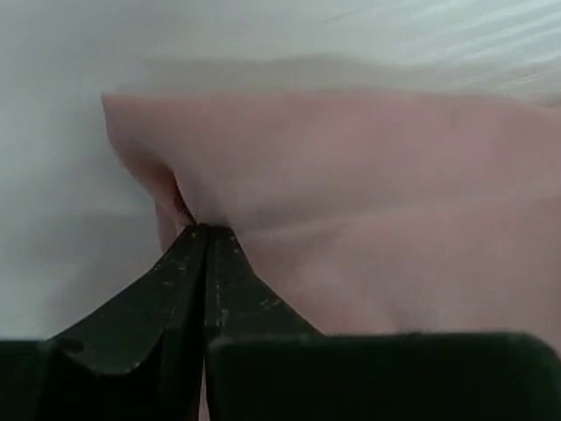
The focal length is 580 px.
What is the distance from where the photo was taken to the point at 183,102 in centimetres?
13.7

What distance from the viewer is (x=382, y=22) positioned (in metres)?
0.130

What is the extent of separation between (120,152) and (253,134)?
0.118ft

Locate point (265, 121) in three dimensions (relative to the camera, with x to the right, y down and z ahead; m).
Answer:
(-0.004, -0.021, 0.137)

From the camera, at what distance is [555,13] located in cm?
12.6

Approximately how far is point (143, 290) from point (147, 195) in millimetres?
61

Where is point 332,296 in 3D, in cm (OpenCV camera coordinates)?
(1.3, 2.2, 15.3)

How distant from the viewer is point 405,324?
156mm

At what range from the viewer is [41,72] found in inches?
5.61

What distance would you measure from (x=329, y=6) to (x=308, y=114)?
0.025 meters

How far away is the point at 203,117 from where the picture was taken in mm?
137

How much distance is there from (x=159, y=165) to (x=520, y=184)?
88 millimetres

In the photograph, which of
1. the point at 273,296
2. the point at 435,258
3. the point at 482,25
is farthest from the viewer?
the point at 435,258

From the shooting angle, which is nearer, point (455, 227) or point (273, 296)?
point (273, 296)

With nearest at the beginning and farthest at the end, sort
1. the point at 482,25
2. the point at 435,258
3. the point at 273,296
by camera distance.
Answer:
1. the point at 273,296
2. the point at 482,25
3. the point at 435,258

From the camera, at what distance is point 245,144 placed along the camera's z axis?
13.8 centimetres

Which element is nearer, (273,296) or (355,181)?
(273,296)

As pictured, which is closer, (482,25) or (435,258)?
(482,25)

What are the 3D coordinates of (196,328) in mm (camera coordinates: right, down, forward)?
(-13, 18, 89)

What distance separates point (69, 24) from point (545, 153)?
11.8 centimetres

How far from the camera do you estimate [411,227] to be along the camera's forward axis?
0.147m

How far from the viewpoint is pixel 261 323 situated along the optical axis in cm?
8.5
